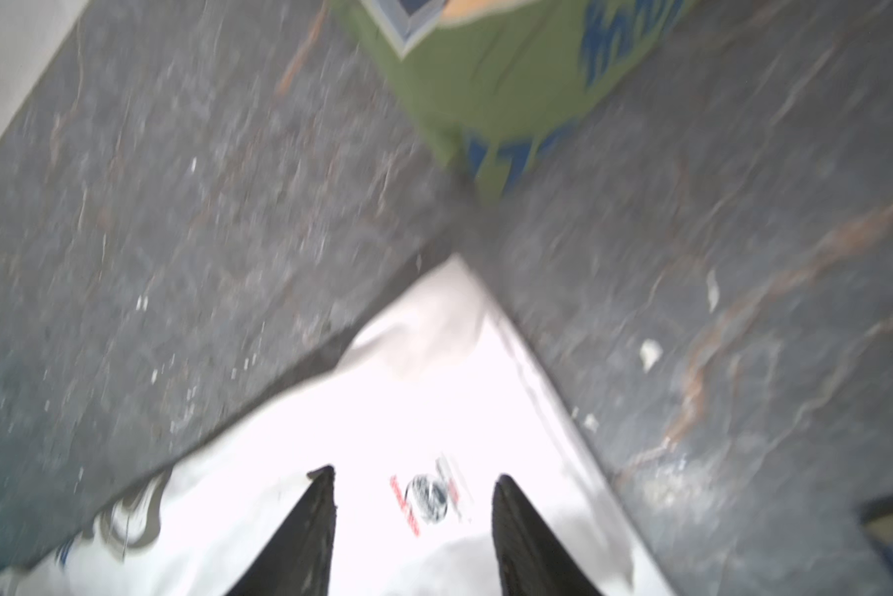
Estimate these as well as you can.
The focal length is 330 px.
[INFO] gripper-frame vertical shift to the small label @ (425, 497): down by 8.7 cm
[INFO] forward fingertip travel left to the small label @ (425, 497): 5.7 cm
